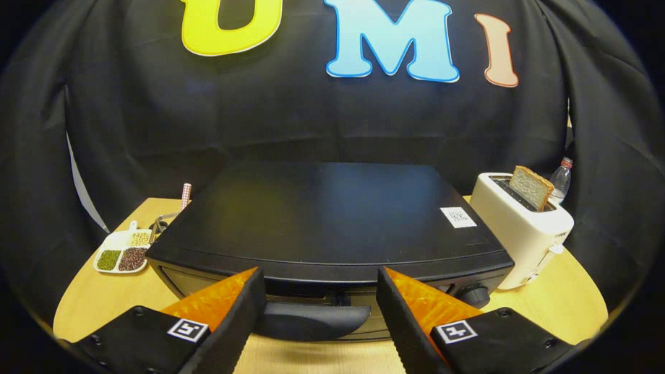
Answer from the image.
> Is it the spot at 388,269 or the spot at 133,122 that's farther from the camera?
spot at 133,122
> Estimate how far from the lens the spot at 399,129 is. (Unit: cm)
57.2
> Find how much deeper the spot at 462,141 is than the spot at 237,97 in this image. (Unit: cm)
10.6
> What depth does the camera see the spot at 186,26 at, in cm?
36.8
